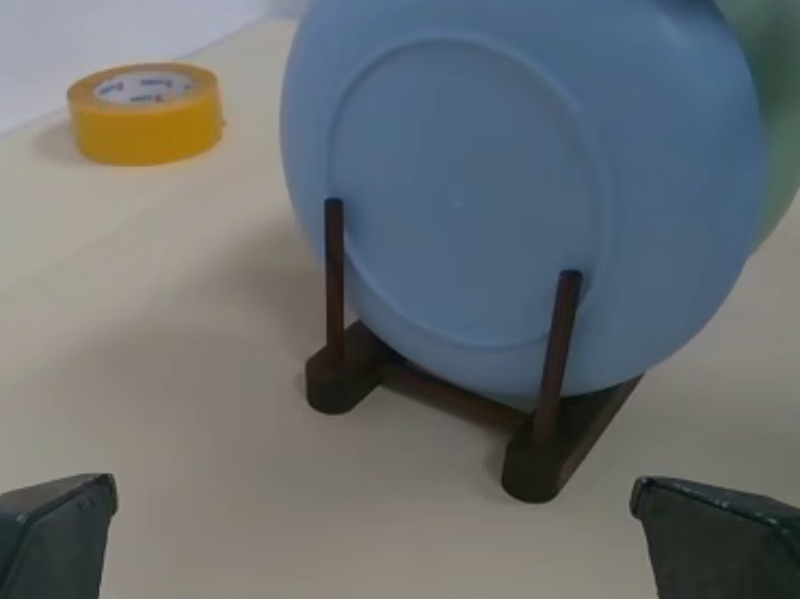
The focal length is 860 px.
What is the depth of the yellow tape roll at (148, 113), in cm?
55.4
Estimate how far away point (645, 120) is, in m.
0.230
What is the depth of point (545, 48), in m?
0.230
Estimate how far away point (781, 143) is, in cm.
25.5
